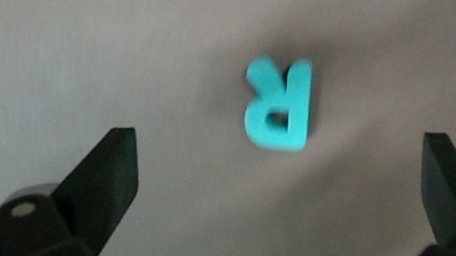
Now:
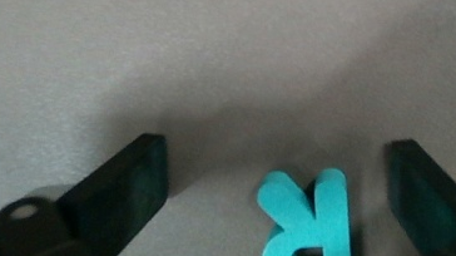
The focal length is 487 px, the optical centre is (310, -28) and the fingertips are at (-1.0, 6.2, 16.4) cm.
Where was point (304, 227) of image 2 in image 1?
[277, 98]
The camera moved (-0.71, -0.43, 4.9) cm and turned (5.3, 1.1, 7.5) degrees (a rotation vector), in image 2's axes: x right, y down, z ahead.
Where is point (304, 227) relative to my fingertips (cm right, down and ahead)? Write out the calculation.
In image 1: (277, 98)
Lens distortion: small
With the camera's turn undone = (277, 98) rotated by (-5.3, -1.1, -7.5) degrees = (287, 151)
Disparity in y = 151 − 227 = -76 px
Pixels from centre = 151 − (-28) = 179 px
Depth = (focal length × move down − pixels from centre × move ahead) ÷ disparity = (487 × (-0.43) − 179 × 4.9) ÷ (-76) = (-209.41 − 877.1) ÷ (-76) = -1086.51 ÷ (-76) = 14.3 cm
Right of the camera = (x − centre x) × depth ÷ focal length = (304 − 310) × 14.3 ÷ 487 = -0.2 cm
Down from the camera = (y − centre y) × depth ÷ focal length = (227 − (-28)) × 14.3 ÷ 487 = 7.5 cm
From the fingertips = (right, down, depth) − fingertips = (-0.2, 7.5, 14.3) − (-1.0, 6.2, 16.4) = (0.8, 1.3, -2.1) cm
Between the fingers? maybe
